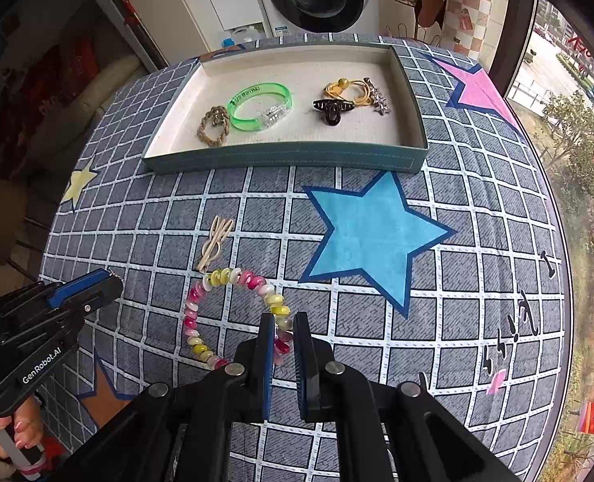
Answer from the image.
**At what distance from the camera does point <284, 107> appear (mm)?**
243 millimeters, roughly.

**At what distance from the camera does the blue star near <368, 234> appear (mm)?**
196 millimeters, roughly.

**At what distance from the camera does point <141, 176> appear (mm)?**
267 millimeters, roughly.

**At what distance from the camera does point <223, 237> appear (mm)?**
214 millimeters, roughly.

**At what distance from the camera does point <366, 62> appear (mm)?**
278 millimeters, roughly.

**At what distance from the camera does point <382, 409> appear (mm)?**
58 millimeters, roughly.

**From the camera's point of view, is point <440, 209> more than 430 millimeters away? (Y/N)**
N.

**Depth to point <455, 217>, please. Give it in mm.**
Approximately 189 millimeters.

